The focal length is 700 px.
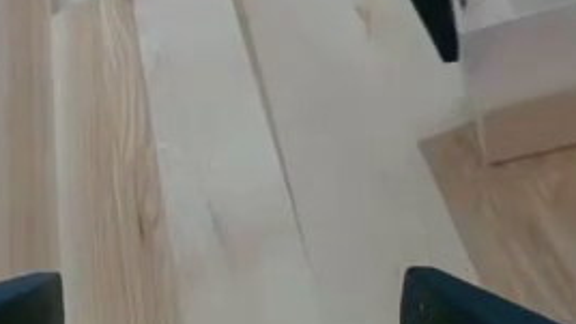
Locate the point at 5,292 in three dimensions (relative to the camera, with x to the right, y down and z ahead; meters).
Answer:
(-0.038, 0.018, 0.089)

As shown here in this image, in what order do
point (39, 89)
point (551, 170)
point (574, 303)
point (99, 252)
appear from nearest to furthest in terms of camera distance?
point (574, 303) → point (551, 170) → point (99, 252) → point (39, 89)

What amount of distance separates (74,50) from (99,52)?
0.016 metres

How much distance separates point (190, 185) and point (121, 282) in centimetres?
4.2

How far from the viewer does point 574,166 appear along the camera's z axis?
0.216 m

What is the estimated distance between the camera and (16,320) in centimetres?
8.2

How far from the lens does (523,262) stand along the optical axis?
204mm

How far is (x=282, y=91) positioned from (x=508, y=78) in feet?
0.271

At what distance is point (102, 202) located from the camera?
10.11 inches

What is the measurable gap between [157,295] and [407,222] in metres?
0.083

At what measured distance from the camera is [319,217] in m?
0.228

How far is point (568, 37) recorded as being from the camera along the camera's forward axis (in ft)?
0.686

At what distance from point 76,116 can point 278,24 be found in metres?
0.092

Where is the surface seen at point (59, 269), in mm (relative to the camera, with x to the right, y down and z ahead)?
(-84, 39, 246)

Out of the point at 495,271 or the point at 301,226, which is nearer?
the point at 495,271

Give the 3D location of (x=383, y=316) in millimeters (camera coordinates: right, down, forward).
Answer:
(26, 44, 205)

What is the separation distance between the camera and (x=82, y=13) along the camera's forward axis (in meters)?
0.324

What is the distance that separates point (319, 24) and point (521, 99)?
9.4cm

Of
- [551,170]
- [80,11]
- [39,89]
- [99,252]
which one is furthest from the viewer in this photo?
[80,11]

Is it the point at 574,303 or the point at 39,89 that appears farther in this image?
the point at 39,89

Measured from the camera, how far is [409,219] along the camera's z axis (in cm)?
22.0

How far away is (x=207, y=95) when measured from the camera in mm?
271

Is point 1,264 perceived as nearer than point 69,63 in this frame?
Yes
